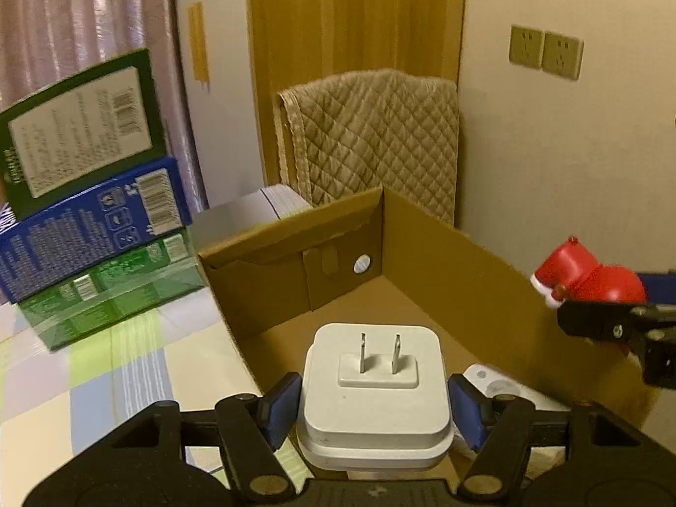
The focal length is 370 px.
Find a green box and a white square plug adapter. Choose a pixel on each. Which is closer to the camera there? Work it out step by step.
Green box: at (150, 275), depth ~ 39.1 cm
White square plug adapter: at (375, 408), depth ~ 12.5 cm
Depths: 12.5 < 39.1
Closer: white square plug adapter
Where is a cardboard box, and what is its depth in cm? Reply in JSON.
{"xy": [136, 207], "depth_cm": 33.4}
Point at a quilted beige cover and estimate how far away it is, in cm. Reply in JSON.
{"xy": [356, 129], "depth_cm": 63.0}
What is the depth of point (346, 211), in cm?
37.0
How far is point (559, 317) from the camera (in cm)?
17.0
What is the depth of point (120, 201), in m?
0.32
